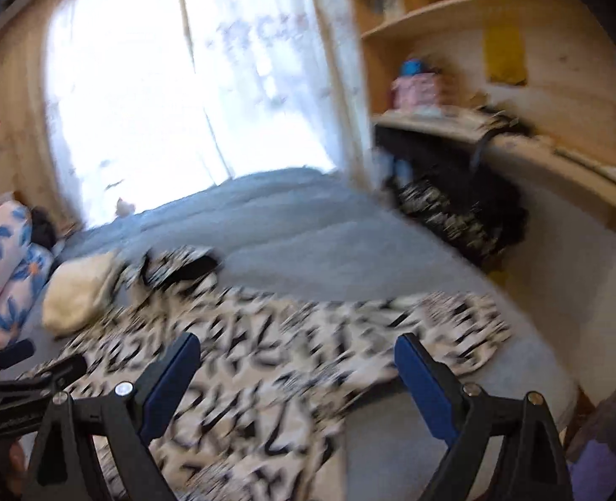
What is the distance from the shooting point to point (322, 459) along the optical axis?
23.1 cm

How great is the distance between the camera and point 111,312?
0.554 metres

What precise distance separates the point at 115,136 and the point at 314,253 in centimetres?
141.3

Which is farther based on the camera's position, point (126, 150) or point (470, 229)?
point (126, 150)

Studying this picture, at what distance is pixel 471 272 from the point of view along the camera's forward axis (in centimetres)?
51.5

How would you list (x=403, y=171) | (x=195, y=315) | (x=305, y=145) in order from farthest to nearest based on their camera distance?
(x=305, y=145), (x=403, y=171), (x=195, y=315)

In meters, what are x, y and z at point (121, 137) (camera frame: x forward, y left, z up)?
(1.111, 1.084, 0.688)

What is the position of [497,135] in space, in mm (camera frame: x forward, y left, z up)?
(565, -580, 355)

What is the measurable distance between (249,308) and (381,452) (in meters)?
0.373

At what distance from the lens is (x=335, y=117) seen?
1238 mm

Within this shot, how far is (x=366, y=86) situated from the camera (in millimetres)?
1130

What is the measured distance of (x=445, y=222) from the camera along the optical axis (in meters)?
0.825

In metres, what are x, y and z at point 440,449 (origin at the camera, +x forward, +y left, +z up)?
(0.213, -0.169, -0.242)

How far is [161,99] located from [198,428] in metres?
1.489

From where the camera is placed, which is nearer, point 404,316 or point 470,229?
point 404,316

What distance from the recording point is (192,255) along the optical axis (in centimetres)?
68.3

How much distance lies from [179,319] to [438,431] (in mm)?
568

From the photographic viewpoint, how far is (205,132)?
3.954 ft

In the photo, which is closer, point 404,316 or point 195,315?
point 404,316

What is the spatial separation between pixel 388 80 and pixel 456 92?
15.83 inches

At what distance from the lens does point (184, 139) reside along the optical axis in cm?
120.3

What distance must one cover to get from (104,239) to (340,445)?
1.318m

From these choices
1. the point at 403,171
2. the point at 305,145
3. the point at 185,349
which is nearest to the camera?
the point at 185,349
